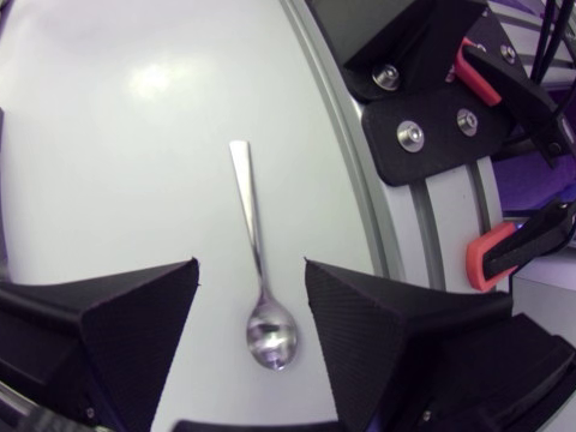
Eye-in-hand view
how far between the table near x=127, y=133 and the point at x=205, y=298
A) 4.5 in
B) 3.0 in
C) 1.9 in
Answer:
A
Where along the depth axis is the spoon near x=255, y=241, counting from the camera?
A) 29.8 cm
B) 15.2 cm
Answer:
B
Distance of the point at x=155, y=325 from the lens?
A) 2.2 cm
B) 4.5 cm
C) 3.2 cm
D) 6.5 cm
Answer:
D
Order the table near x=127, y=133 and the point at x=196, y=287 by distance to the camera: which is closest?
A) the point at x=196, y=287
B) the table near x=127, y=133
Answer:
A
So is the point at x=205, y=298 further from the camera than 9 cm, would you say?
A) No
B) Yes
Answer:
B
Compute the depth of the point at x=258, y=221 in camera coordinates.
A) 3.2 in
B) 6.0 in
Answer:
B
